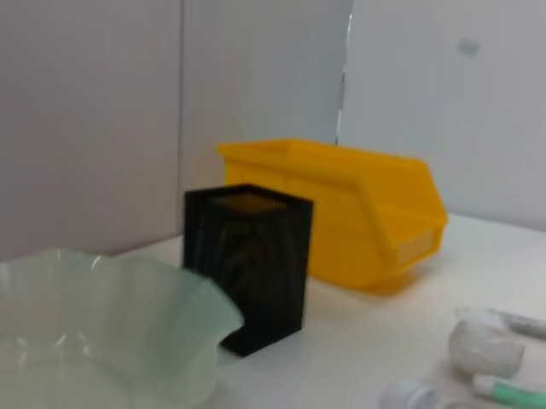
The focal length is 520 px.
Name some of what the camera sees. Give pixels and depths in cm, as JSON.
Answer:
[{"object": "pen holder", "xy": [248, 265], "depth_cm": 35.2}, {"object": "yellow trash can", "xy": [341, 214], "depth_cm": 48.2}]

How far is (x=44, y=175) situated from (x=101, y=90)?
0.094m

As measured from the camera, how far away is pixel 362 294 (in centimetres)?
49.5

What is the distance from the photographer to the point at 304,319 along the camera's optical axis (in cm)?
43.5

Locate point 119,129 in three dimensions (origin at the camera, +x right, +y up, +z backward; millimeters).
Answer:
(-145, 77, -514)

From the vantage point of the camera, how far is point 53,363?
342 mm

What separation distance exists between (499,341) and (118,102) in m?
0.389

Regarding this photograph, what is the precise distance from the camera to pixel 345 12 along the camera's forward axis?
34.20 inches

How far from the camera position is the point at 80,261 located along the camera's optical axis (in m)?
0.391

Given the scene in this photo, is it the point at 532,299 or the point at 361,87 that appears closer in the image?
the point at 532,299

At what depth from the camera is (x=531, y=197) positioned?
2.605 feet

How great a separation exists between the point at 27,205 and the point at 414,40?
64.9 cm

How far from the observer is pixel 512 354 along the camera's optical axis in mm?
358

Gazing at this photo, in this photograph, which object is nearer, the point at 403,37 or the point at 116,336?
the point at 116,336

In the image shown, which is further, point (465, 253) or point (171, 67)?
point (465, 253)

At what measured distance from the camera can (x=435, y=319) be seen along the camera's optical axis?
45.6cm

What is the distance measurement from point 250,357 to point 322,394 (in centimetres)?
6.0

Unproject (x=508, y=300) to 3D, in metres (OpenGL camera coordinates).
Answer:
(0.236, -0.092, -0.513)
